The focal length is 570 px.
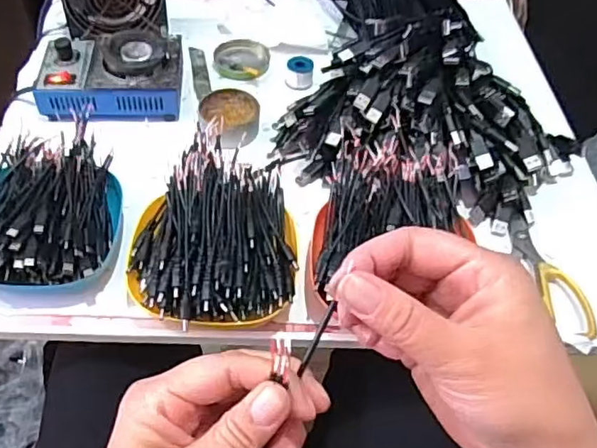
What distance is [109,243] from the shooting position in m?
0.483

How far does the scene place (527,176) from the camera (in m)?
0.551

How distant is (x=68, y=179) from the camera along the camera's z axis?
48.7 cm

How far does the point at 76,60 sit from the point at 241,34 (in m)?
0.203

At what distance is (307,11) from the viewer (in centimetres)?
71.5

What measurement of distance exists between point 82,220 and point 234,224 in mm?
132

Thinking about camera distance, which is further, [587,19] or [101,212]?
[587,19]

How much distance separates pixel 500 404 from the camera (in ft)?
0.789

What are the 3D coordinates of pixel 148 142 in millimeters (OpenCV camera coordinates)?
(-152, -81, 561)

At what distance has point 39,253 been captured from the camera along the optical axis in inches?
16.83

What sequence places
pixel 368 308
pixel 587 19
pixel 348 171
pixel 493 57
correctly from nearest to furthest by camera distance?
pixel 368 308
pixel 348 171
pixel 493 57
pixel 587 19

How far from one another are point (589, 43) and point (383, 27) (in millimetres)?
539

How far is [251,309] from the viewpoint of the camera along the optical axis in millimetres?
440

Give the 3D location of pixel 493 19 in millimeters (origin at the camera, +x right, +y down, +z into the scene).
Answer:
(245, -260, 788)

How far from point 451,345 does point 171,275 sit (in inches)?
9.49

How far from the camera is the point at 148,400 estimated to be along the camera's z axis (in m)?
0.238

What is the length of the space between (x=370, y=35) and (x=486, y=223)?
0.729ft

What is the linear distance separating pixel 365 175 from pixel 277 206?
8.1 centimetres

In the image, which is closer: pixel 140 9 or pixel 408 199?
pixel 408 199

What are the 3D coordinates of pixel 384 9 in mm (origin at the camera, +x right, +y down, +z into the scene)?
(91, -237, 668)

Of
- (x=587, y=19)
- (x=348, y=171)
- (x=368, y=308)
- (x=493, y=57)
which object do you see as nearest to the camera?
(x=368, y=308)

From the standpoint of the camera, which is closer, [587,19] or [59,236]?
[59,236]

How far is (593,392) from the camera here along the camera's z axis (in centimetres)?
87.1
